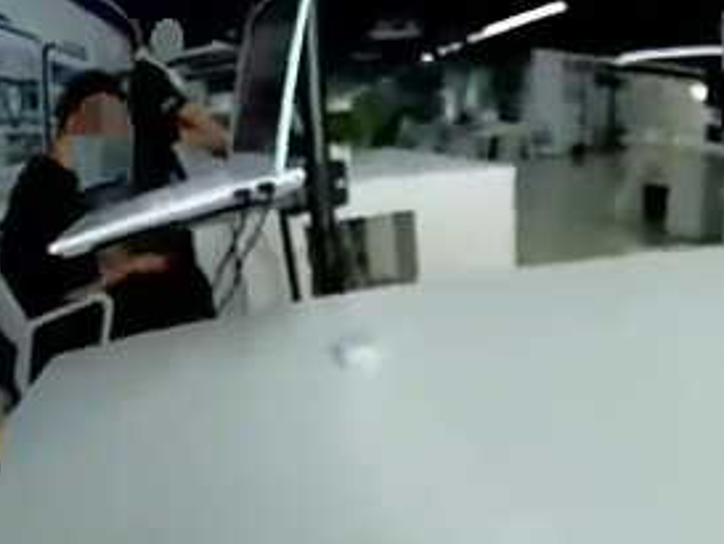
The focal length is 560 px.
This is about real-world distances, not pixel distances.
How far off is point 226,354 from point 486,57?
16.879 feet

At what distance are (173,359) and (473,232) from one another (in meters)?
1.625

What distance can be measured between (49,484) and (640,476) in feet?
1.319

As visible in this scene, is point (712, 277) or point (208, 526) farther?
point (712, 277)

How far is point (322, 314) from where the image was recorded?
61.6 cm

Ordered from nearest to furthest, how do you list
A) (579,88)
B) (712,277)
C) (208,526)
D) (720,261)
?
1. (208,526)
2. (712,277)
3. (720,261)
4. (579,88)

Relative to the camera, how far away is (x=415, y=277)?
2108 mm

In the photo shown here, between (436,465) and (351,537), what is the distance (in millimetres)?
75

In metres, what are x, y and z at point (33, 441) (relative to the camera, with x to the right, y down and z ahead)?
(-0.298, 0.128, 0.416)

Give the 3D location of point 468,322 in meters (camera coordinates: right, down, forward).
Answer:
(0.102, 0.048, 0.532)

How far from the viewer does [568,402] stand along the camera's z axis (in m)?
0.362

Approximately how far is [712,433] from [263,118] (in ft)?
1.776

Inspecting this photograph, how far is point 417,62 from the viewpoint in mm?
5113

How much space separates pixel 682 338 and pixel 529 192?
4.448 metres

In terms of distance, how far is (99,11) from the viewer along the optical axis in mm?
4018

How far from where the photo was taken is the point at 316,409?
403 millimetres

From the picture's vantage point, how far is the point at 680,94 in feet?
14.305

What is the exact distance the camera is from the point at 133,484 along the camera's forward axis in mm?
337

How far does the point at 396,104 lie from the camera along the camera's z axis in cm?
519.2

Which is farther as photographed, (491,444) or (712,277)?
(712,277)

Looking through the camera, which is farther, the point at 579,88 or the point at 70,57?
the point at 579,88

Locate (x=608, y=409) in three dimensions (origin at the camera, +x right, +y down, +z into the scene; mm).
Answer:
(165, 91, 342)

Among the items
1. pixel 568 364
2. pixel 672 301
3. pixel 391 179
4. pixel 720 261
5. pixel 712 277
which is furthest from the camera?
pixel 391 179
